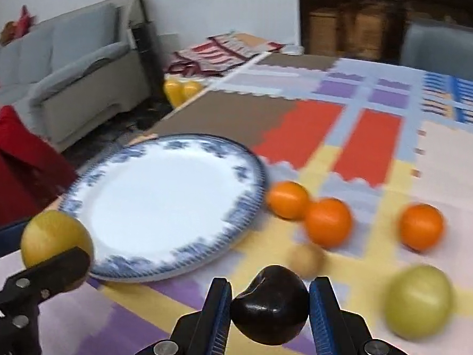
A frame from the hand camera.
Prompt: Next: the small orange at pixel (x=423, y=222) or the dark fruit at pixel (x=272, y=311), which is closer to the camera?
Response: The dark fruit

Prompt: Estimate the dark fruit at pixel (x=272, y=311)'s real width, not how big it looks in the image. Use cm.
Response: 2.9 centimeters

